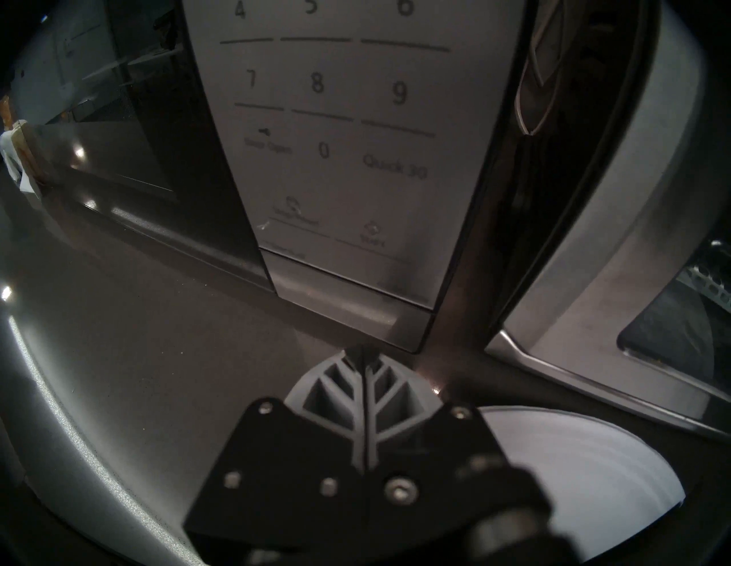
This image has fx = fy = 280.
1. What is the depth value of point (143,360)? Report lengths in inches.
5.9
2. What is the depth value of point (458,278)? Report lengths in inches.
7.4
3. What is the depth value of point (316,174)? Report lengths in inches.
3.3
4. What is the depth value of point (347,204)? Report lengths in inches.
3.4
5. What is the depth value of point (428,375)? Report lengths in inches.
5.8
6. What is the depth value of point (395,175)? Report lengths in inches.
2.8
